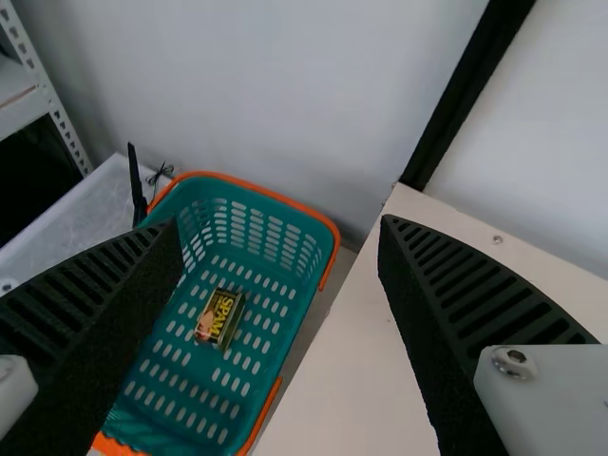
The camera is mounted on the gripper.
farther object (the spot at <379, 166> | the spot at <447, 314>) ... The spot at <379, 166>.
range to the spot at <56, 45> ... 85.6 cm.
the spot at <457, 340> depth estimate ... 7.9 cm.
the spot at <208, 125> depth from viewpoint ... 79.9 cm.
